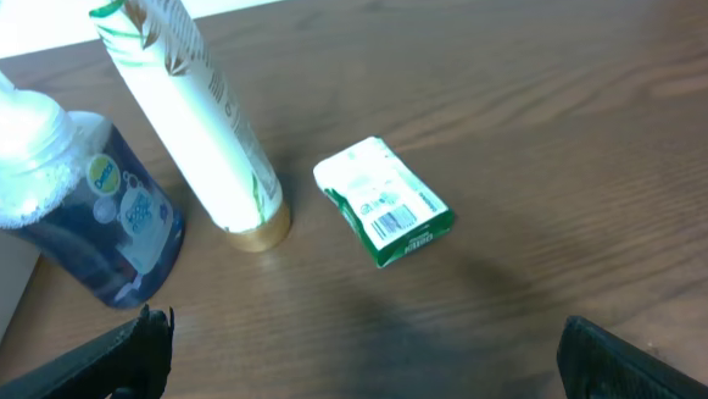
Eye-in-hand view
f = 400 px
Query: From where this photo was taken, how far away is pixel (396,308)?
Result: That's 22.8 cm.
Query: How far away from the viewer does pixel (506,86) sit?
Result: Estimated at 35.0 cm.
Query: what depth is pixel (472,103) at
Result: About 34.0 cm from the camera.
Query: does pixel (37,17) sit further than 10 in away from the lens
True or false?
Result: true
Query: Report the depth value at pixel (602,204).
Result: I'd say 25.2 cm.
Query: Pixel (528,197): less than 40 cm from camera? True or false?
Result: true
